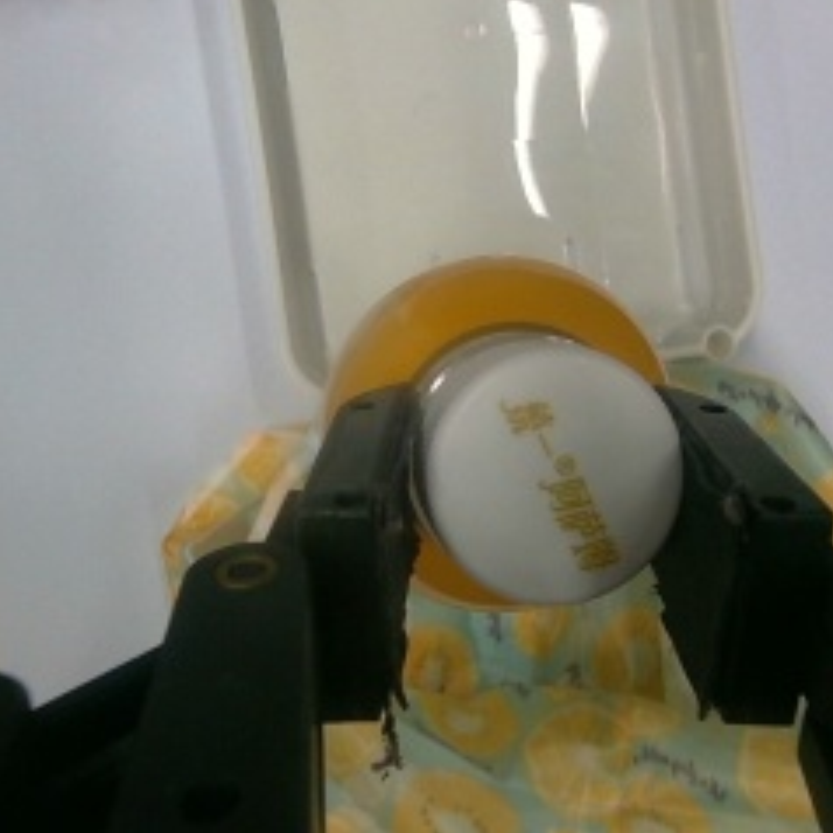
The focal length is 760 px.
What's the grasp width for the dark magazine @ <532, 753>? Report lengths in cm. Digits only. No dark magazine in view.
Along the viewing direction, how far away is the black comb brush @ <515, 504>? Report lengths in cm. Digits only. Black comb brush not found.
